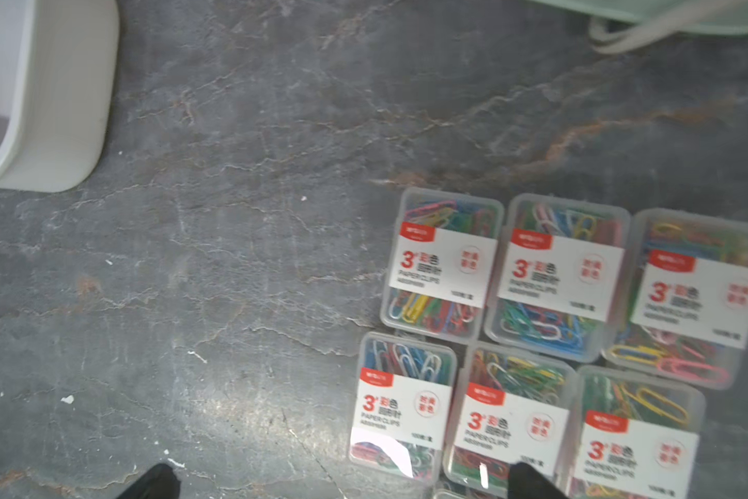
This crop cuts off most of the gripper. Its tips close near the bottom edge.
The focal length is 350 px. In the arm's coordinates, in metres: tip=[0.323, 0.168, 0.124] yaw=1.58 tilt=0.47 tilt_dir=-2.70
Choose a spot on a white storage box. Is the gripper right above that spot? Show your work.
White storage box: at (34, 18)
Spot straight below the gripper: (381, 372)
Error right in the picture ~ -0.171 m
Error up in the picture ~ 0.168 m
Picture right, in the arm's axes = (cos(yaw), sin(yaw)) = (cos(1.58), sin(1.58)) = (-0.009, 1.000)
Picture up, in the arm's axes = (-sin(yaw), cos(yaw)) = (-1.000, -0.009)
Move = error right * picture right + error up * picture up = -0.171 * (-0.009, 1.000) + 0.168 * (-1.000, -0.009) = (-0.166, -0.173) m
Target = tip + move = (0.323, 0.168) + (-0.166, -0.173) = (0.157, -0.005) m
Distance to move = sqrt((-0.166)**2 + (-0.173)**2) = 0.240 m
Lined up (within 0.02 m)? 0.240 >= 0.02, so no
